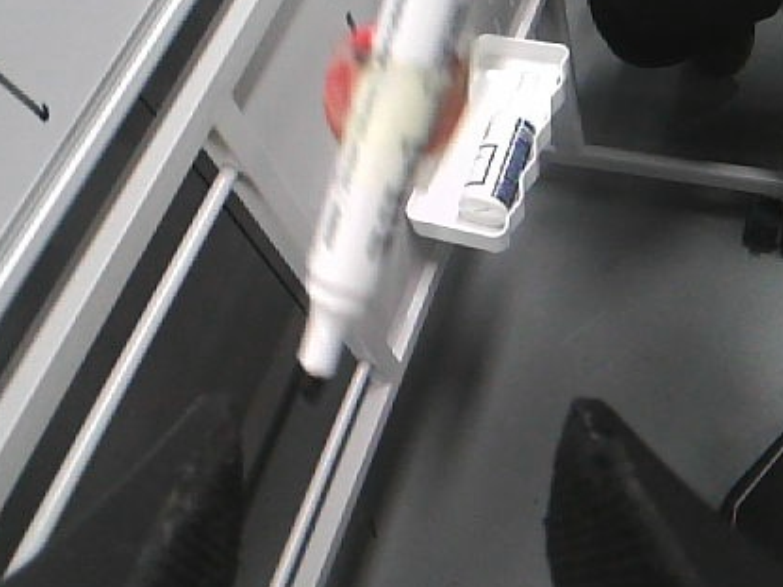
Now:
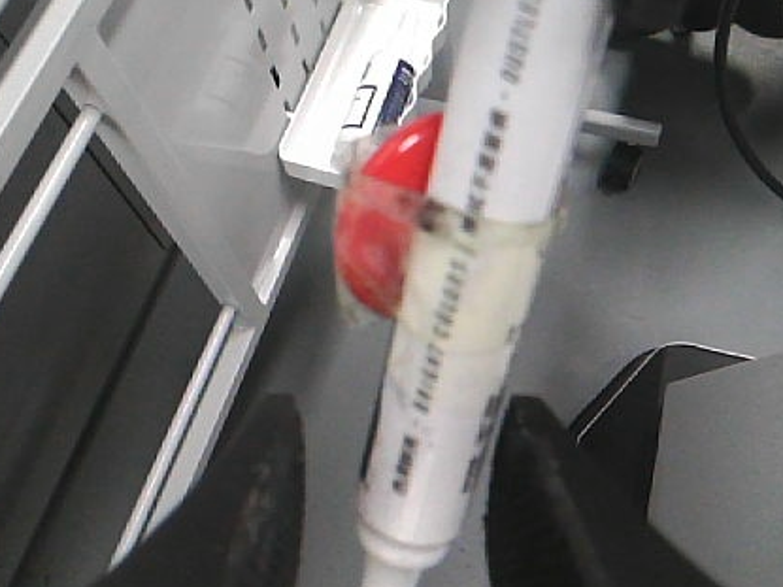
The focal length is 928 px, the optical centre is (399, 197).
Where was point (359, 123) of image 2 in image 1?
[481, 180]
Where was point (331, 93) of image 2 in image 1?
[454, 154]
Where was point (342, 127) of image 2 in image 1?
[465, 185]
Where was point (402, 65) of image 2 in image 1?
[522, 123]
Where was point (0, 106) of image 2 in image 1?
[149, 164]
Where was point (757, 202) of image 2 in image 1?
out of view
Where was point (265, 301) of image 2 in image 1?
[400, 357]
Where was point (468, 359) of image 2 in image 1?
moved
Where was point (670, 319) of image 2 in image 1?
out of view
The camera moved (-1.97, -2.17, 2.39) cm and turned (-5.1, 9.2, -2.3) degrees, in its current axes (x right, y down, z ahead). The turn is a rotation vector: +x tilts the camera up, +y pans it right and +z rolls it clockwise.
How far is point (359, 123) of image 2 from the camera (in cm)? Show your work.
Match in image 1: (481, 180)
Lens distortion: small
With the camera's turn undone = (481, 180) rotated by (5.1, -9.2, 2.3) degrees = (334, 97)
Disparity in y = 97 − 123 = -26 px
Pixels from centre = 97 − 197 = -100 px
Depth = (focal length × move down − pixels from centre × move ahead) / disparity = (928 × (-2.17) − (-100) × 2.39) / (-26) = (-2013.76 − (-239)) / (-26) = -1774.76 / (-26) = 68.3 cm
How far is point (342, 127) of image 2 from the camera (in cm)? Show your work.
Match in image 1: (465, 185)
Lens distortion: small
With the camera's turn undone = (465, 185) rotated by (5.1, -9.2, 2.3) degrees = (318, 102)
Disparity in y = 102 − 127 = -25 px
Pixels from centre = 102 − 197 = -95 px
Depth = (focal length × move down − pixels from centre × move ahead) / disparity = (928 × (-2.17) − (-95) × 2.39) / (-25) = (-2013.76 − (-227.05)) / (-25) = -1786.71 / (-25) = 71.5 cm
